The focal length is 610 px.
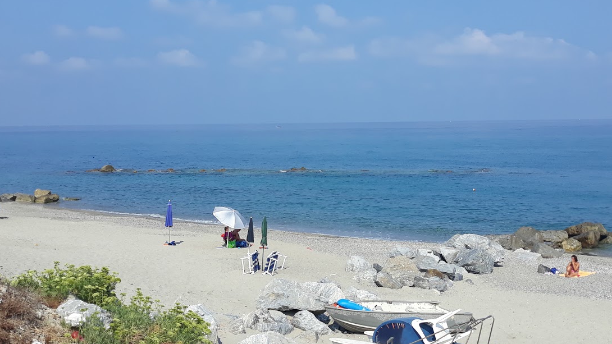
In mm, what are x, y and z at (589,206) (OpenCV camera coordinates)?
(21456, 2604, 45222)

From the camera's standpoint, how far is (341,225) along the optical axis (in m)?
38.1

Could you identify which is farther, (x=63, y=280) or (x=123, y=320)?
(x=63, y=280)

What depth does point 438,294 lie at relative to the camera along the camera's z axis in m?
19.6

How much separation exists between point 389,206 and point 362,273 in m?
24.3

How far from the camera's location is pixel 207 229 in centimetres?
3566

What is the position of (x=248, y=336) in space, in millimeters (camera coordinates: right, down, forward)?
(-1188, 3417, 12844)

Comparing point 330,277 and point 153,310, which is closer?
point 153,310

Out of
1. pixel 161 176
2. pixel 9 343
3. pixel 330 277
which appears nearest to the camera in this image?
pixel 9 343

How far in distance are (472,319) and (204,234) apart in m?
20.7

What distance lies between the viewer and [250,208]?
44518 millimetres

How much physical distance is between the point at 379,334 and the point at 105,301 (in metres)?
6.14

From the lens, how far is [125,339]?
25.7 feet

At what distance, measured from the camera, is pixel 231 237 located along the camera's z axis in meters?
26.8

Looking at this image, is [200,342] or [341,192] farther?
[341,192]

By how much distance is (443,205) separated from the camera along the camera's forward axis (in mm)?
45570

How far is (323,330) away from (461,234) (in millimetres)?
18576

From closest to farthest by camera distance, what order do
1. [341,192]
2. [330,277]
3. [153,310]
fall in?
[153,310] < [330,277] < [341,192]

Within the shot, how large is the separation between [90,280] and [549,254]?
24.5 meters

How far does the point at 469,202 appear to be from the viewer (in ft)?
154

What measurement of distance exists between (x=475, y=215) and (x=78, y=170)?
176 ft

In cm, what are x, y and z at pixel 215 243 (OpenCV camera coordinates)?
(-416, 327, 2826)

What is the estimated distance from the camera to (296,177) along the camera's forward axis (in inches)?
2631
